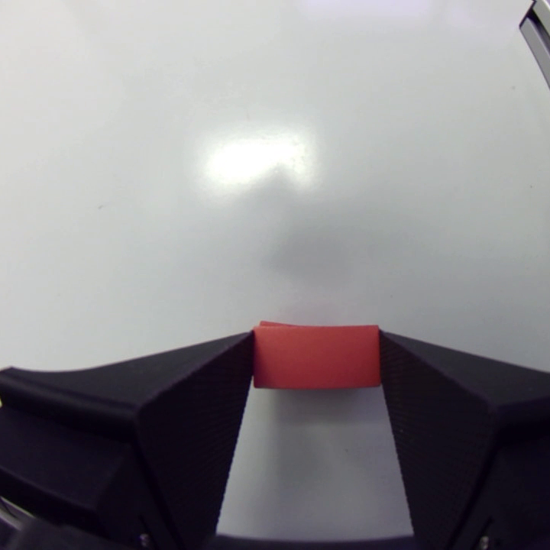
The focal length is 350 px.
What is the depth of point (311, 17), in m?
0.181
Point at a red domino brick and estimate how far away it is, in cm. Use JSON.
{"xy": [315, 356], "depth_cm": 13.7}
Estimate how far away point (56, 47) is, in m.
0.183
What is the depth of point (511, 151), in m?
0.161
